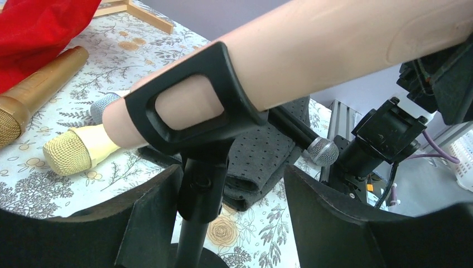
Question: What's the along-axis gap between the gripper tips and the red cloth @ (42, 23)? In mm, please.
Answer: 238 millimeters.

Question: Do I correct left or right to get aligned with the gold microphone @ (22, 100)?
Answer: Left.

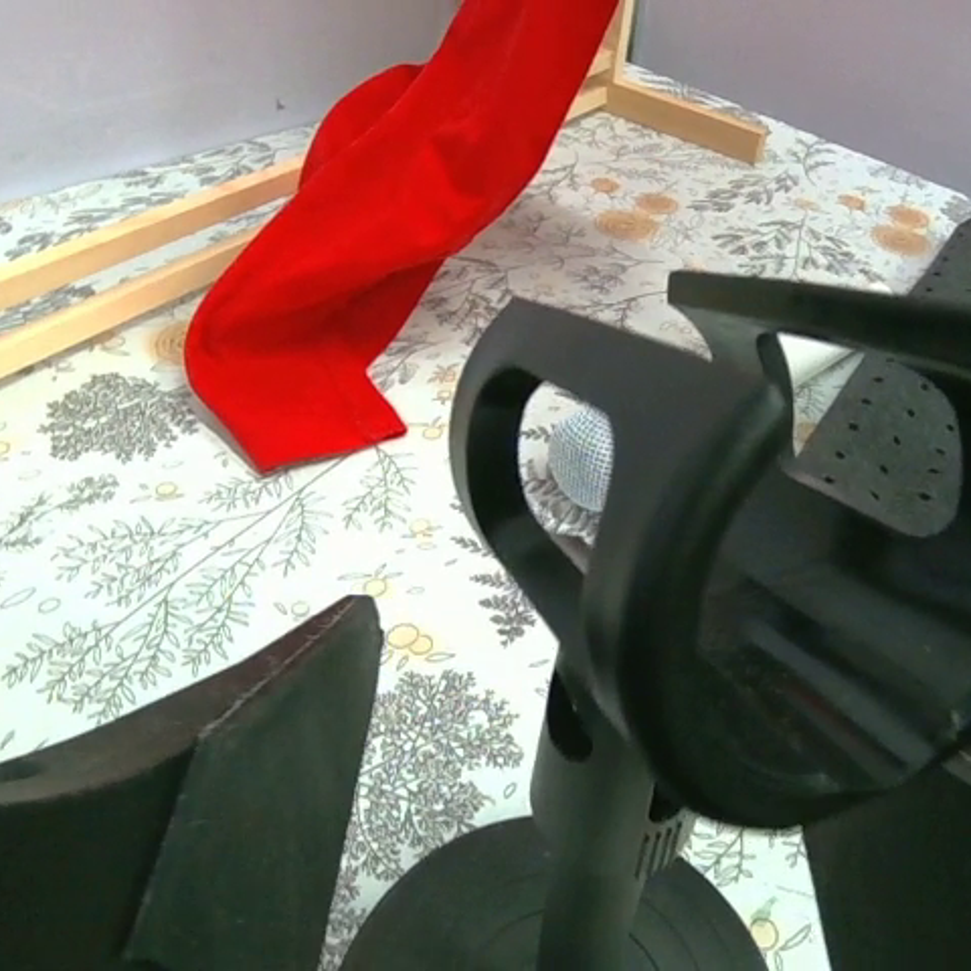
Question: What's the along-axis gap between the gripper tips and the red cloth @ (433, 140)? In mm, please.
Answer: 278 millimeters.

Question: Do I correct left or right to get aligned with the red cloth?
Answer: Left.

